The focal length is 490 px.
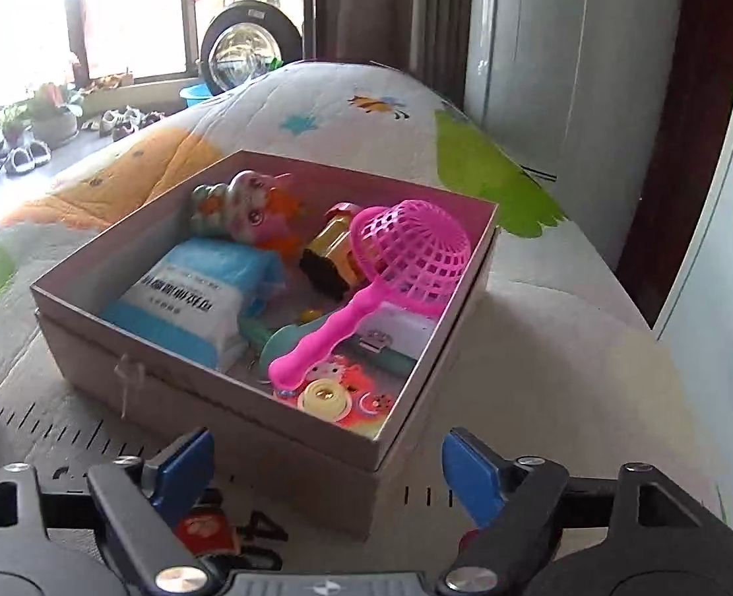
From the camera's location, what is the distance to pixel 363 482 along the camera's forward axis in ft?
0.555

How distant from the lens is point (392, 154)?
1.612 ft

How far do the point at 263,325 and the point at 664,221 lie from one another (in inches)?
31.32

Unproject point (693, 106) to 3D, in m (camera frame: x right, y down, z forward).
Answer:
(0.563, -0.329, 0.662)

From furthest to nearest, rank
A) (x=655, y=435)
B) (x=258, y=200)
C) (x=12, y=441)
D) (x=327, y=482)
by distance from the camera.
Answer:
1. (x=258, y=200)
2. (x=655, y=435)
3. (x=12, y=441)
4. (x=327, y=482)

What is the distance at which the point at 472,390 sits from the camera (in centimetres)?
26.7

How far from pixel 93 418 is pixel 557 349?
0.278 m

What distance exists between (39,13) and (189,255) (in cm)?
294.5

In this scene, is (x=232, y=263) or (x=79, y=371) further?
(x=232, y=263)

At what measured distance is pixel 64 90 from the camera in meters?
2.120

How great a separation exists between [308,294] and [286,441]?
5.45 inches

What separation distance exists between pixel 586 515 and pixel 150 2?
2.953 meters

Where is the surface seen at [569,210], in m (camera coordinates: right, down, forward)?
(0.327, -0.141, 0.742)

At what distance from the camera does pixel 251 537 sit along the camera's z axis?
19.1 cm

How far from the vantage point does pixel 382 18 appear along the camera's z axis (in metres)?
0.849

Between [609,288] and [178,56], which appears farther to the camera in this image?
[178,56]

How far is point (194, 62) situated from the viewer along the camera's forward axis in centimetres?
235.5

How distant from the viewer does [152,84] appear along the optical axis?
90.37 inches

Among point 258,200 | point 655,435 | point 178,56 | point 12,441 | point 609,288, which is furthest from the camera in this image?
point 178,56

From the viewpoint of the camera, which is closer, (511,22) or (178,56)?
(511,22)

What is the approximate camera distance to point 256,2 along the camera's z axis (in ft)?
5.296

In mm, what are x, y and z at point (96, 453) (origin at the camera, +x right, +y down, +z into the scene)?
(-136, 78, 216)

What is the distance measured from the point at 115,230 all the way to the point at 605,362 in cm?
31.3
